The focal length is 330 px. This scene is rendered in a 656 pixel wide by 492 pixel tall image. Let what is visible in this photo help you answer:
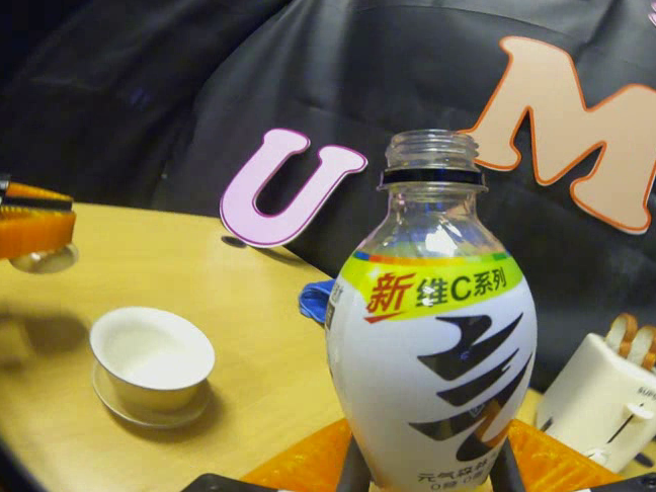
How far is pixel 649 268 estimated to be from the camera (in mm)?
373

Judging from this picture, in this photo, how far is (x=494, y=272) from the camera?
71 mm

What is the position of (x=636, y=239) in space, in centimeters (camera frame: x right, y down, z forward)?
(53.8, -2.9, 38.7)

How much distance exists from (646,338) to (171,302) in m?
0.66

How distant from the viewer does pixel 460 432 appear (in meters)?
0.07

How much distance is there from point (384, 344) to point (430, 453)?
0.139 feet

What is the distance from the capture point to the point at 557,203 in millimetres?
475

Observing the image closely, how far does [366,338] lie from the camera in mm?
75

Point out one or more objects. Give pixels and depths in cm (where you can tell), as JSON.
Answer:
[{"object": "uncapped water bottle", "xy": [434, 345]}, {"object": "cup", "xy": [152, 360]}, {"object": "toaster", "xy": [611, 398], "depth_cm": 21.9}, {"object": "lid", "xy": [44, 258]}]

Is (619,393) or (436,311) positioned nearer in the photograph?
(436,311)

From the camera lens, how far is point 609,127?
407mm

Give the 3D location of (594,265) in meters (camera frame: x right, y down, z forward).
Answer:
(0.471, 0.032, 0.438)

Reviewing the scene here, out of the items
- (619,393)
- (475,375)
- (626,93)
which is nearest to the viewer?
(475,375)

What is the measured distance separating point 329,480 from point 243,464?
5.96 inches

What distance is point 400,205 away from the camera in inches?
3.69

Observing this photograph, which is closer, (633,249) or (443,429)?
(443,429)

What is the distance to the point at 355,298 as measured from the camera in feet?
0.27

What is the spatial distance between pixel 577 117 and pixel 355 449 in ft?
2.22
